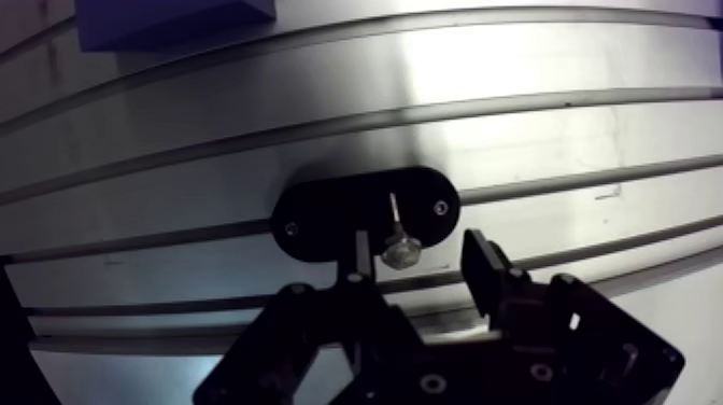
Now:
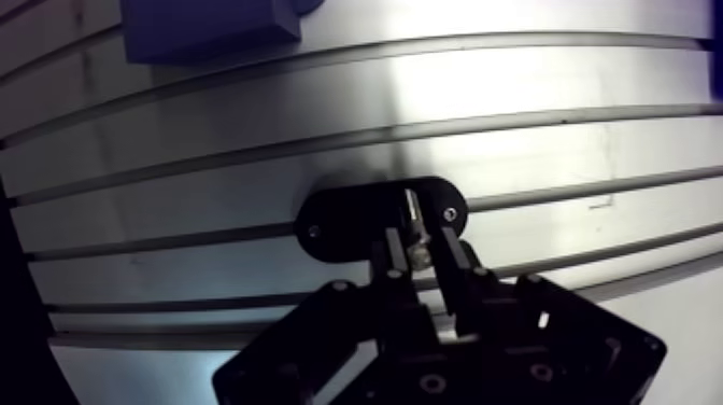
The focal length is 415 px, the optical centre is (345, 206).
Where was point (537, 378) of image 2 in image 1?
on the gripper
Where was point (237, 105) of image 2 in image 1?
[208, 92]
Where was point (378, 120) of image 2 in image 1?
[362, 105]
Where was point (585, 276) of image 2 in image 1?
[593, 270]
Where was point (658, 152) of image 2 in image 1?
[669, 138]
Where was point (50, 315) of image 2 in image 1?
[29, 318]
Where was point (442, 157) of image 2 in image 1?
[433, 145]
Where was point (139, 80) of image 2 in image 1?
[106, 69]
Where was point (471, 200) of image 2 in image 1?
[466, 192]
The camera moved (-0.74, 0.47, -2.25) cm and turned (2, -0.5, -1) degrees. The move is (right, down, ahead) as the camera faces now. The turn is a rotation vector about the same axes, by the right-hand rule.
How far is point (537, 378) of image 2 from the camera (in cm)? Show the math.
In image 1: it moves with the camera, so can't triangulate
Depth by eye ≈ 7.8 cm
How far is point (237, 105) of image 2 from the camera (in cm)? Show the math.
In image 1: (208, 92)
Lens distortion: too large to triangulate
Depth by eye ≈ 23.8 cm
